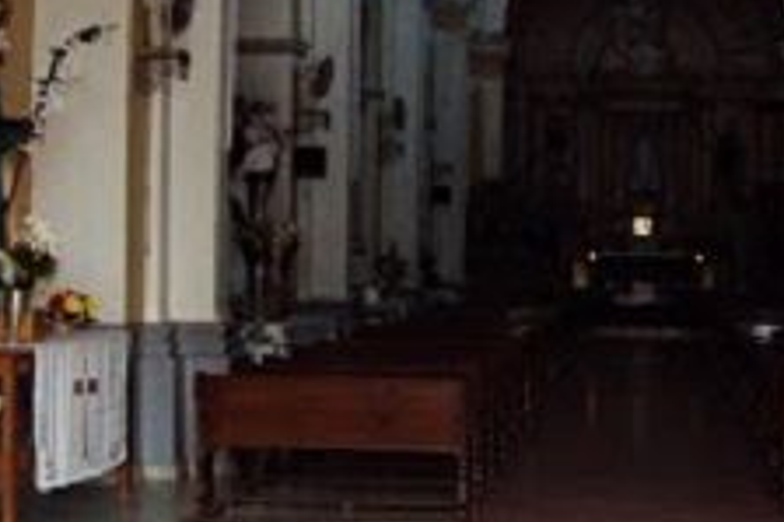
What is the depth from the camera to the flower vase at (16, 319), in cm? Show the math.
Edges: (11, 288), (18, 344)
Actual span across the line of sight ≈ 25.7 cm
Span in the image = √((18 − 11)² + (344 − 288)²) = 56 px
Focal length ≈ 1940 px
Distance from the camera = focal length × actual span ÷ span in the image = 1940 × 25.7 ÷ 56 = 890.3 cm
